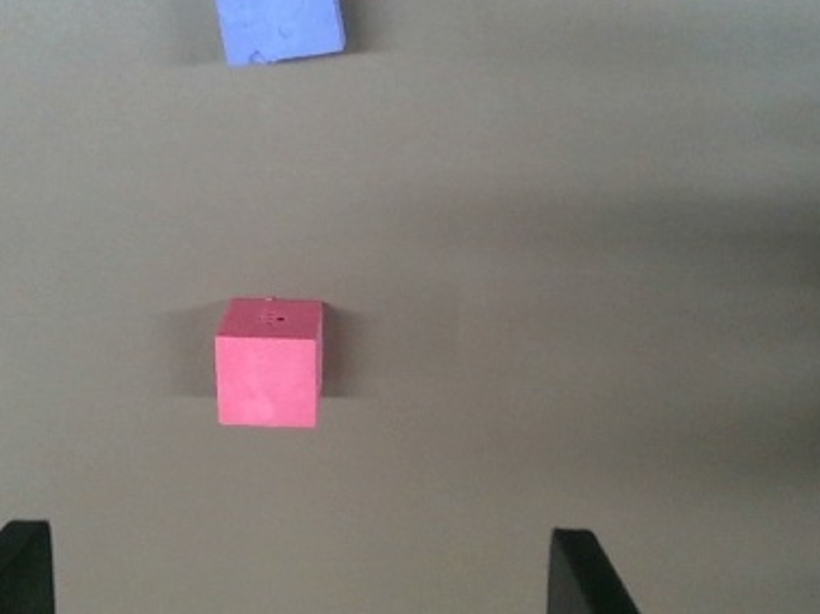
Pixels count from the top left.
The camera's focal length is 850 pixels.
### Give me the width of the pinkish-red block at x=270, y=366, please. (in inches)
2.6 inches

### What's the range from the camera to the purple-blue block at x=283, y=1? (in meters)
0.433 meters

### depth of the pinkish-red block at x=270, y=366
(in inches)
19.8 inches

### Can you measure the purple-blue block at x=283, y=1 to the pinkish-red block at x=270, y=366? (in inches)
8.2 inches

